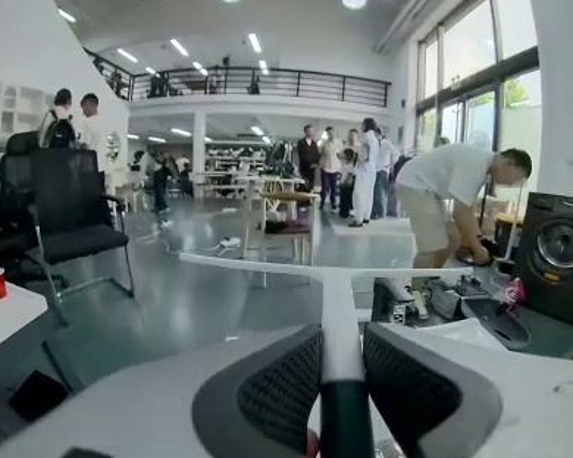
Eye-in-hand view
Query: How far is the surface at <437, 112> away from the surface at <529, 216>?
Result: 11.5 feet.
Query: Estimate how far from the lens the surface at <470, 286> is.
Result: 4.0 feet.
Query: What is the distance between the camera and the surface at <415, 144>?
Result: 14.4 feet.
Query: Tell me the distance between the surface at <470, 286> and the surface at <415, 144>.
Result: 14.2 feet.
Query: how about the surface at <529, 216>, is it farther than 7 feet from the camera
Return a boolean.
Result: False
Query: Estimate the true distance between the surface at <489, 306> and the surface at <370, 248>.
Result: 4.7 feet.
